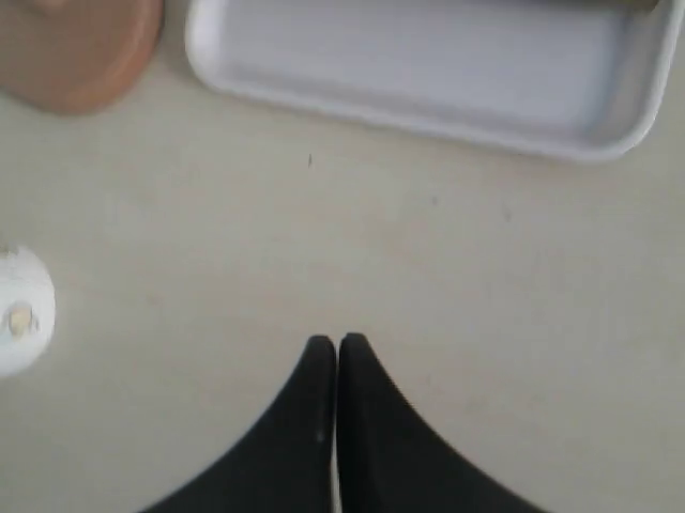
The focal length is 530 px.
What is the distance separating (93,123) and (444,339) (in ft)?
0.896

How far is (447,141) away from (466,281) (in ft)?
0.270

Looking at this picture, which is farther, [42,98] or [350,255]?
[42,98]

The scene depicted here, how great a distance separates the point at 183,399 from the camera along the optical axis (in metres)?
0.333

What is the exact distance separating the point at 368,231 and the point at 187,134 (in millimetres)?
137

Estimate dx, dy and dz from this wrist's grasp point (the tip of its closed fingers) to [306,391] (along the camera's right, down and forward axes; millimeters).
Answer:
(-5, -5, -30)

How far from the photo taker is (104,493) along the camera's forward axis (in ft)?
1.113

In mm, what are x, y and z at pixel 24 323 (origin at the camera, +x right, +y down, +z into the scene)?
(-206, 58, 346)

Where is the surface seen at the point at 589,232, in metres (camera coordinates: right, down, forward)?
(0.135, -0.001, 0.289)

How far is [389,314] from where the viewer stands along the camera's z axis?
0.310 meters

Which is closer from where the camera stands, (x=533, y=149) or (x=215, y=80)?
(x=533, y=149)

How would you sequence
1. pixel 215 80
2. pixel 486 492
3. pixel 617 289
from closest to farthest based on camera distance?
pixel 486 492 < pixel 617 289 < pixel 215 80

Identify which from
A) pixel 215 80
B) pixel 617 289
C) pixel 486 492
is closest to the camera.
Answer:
pixel 486 492

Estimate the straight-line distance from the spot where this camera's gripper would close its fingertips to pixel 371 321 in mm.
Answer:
193

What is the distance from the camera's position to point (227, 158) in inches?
13.37

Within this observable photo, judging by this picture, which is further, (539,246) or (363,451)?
(539,246)

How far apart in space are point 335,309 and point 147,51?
209mm

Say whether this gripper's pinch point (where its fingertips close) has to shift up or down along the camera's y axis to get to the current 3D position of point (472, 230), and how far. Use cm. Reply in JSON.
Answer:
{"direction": "up", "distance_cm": 3.5}

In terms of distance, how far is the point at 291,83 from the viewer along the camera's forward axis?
12.92 inches

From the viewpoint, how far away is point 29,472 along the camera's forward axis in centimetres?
35.4

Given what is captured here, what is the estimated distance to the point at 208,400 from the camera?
32.9 cm

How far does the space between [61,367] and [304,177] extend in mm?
207

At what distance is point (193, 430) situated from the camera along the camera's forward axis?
33.0 centimetres

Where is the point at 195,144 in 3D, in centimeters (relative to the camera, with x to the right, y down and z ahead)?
(-9.5, -5.9, 34.5)

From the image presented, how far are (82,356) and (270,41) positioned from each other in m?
0.239

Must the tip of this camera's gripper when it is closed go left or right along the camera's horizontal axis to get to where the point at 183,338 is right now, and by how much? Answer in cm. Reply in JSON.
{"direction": "left", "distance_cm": 10.0}

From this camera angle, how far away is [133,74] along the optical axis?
352 mm
